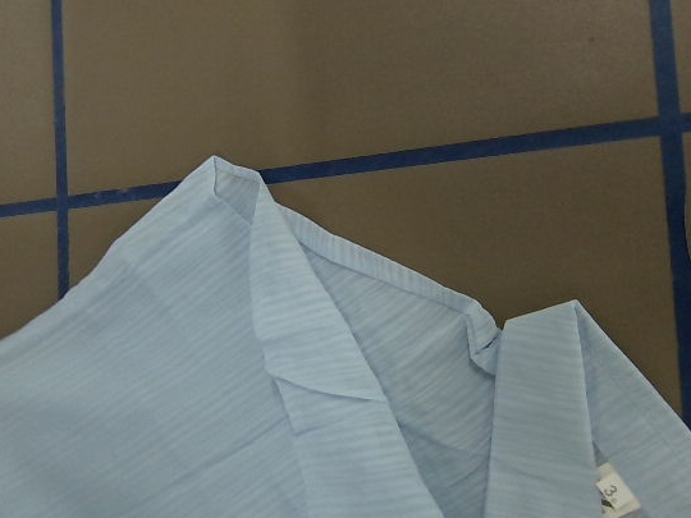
Question: which one is more distant pixel 95,216 or pixel 397,267
Answer: Pixel 95,216 is more distant.

Question: which one is more distant pixel 529,13 or pixel 94,131
Answer: Pixel 94,131 is more distant.

Question: which one is more distant pixel 248,149 or pixel 545,106
Answer: Pixel 248,149 is more distant.

Question: Depth estimate for pixel 369,331, please.
Answer: Approximately 349 millimeters.

Question: What's the distance between pixel 545,106 and pixel 369,331?
Answer: It comes to 160 millimeters.

Question: Please estimate how far pixel 248,149 lies from pixel 95,216.
Answer: Roughly 125 millimeters in a straight line.

